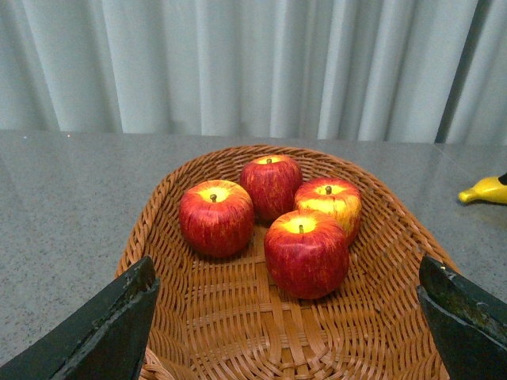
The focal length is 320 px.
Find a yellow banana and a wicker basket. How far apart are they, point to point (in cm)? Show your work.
Yellow banana: pixel (489, 189), depth ≈ 42.1 cm
Wicker basket: pixel (226, 324), depth ≈ 24.7 cm
Offset in the image plane ≈ 35.6 cm
Depth offset = 42.1 - 24.7 = 17.4 cm
Total distance = sqrt(offset in the image plane^2 + depth offset^2) = sqrt(35.6^2 + 17.4^2) = 39.6 cm
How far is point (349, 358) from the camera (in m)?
0.225
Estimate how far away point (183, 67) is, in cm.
62.3
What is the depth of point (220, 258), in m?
0.308
